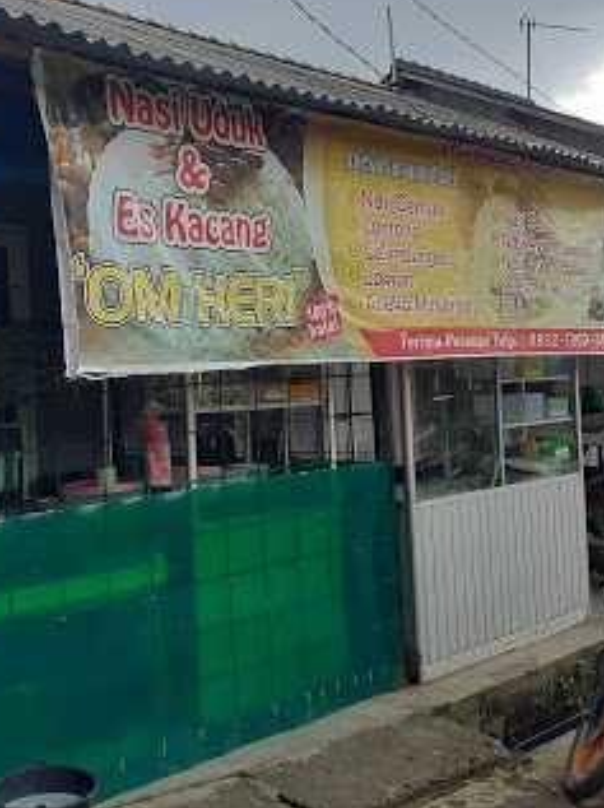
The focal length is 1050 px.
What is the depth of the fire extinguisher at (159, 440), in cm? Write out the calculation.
Opposite edges: (153, 402), (160, 490)
Physical size ≈ 40.9 cm
Size in pixels = √((160 - 153)² + (490 - 402)²) = 88 px
Distance = focal length · physical size / size in pixels = 1050 · 40.9 / 88 = 488.0 cm
